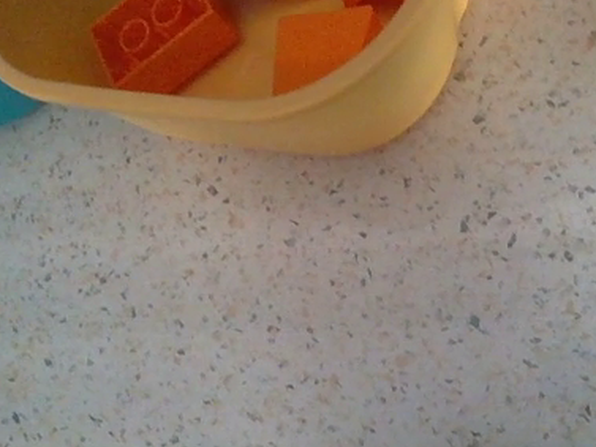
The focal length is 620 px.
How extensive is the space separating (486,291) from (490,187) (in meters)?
0.034

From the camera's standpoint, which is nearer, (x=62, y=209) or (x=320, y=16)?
(x=320, y=16)

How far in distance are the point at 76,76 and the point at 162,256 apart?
2.82 inches

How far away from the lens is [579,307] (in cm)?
17.7

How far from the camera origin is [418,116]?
202 mm

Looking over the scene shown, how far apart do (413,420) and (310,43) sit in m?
0.123

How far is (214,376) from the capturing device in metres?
0.224

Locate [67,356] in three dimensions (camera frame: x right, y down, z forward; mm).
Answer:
(-92, 53, 254)

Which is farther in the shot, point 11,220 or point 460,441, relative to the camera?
point 11,220

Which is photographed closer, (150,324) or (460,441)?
(460,441)

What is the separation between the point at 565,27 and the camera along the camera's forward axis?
199mm

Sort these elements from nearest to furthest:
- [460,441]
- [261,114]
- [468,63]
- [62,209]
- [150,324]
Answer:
[261,114] → [460,441] → [468,63] → [150,324] → [62,209]

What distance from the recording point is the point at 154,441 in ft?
0.748

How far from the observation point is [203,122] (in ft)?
0.572

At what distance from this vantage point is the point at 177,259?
0.243 meters

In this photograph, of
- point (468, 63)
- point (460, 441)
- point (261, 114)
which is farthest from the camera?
point (468, 63)

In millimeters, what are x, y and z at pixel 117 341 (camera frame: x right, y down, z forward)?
(-69, 46, 246)

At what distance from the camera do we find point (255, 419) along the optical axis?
21.3 cm

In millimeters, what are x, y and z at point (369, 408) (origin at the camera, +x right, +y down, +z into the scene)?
(23, 60, 197)

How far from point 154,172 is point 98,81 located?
39 millimetres

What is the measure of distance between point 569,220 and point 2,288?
232mm

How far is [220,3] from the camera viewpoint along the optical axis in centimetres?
24.2

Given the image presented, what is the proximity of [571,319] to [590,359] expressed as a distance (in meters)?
0.013
